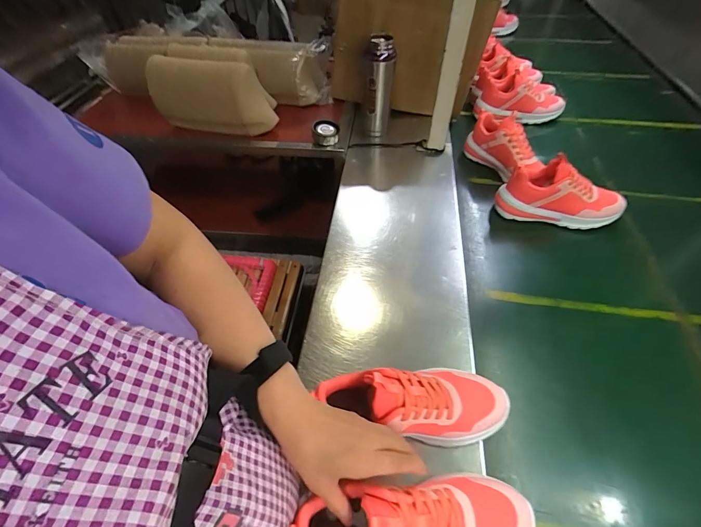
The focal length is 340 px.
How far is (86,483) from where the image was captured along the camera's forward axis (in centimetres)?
15.9

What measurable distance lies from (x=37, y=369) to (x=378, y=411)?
0.997ft

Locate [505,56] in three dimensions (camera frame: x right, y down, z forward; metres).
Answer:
(0.466, -0.623, 1.030)

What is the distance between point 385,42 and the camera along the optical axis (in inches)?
30.99

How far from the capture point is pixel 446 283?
62.4cm

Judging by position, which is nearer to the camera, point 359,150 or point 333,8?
point 359,150

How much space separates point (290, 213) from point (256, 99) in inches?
18.61

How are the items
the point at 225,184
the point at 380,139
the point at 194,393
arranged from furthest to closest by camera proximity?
the point at 225,184
the point at 380,139
the point at 194,393

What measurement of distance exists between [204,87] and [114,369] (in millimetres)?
831

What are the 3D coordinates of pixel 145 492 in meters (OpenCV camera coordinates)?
(-0.101, 0.113, 0.169)

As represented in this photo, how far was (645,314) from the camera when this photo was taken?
1.995 feet

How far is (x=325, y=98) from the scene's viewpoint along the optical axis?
1022 millimetres

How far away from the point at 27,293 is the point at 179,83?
83.4 centimetres

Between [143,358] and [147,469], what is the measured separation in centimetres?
5.8

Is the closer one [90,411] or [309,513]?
[90,411]

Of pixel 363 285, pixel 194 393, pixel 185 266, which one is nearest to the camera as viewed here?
pixel 194 393

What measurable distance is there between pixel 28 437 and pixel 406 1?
889 mm

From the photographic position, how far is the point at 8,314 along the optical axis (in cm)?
15.2

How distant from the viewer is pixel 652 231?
1028 millimetres

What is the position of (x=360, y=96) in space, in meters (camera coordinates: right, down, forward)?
(0.026, -0.449, 0.919)

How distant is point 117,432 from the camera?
6.73 inches

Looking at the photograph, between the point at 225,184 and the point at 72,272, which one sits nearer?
the point at 72,272

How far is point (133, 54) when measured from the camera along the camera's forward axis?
1004mm
